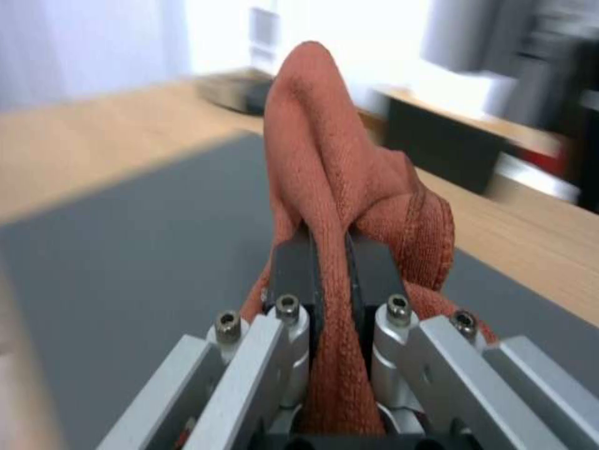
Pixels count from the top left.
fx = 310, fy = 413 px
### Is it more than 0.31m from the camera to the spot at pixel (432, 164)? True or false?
True.

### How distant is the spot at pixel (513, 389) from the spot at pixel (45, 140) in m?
Approx. 0.677m.

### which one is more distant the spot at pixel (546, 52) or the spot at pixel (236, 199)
The spot at pixel (546, 52).

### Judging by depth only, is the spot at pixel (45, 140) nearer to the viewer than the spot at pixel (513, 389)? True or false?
False.

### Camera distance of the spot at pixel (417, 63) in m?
Approx. 0.604m.

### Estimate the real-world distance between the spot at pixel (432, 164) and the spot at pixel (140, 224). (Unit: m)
Approx. 0.468m.

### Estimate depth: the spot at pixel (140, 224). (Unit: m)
Approx. 0.370m.

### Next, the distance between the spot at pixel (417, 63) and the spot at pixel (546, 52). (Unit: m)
Approx. 1.094m.

